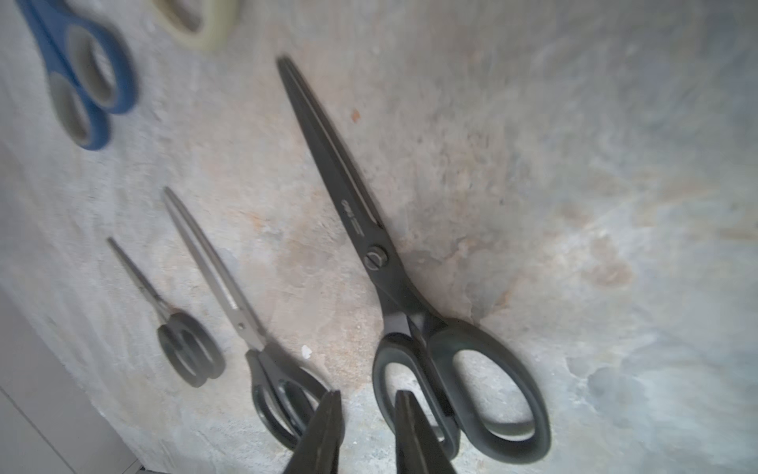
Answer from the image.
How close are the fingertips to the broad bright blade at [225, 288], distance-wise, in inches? My estimate: 4.9 in.
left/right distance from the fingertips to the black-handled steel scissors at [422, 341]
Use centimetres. 2.3 cm right, more or less.
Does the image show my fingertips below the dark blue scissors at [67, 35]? Yes.
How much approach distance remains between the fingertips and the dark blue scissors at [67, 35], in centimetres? It's 9.2 cm.
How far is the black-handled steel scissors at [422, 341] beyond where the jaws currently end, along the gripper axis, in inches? About 1.1 in along the axis.
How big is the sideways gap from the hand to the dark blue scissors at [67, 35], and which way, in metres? 0.147 m left or so.
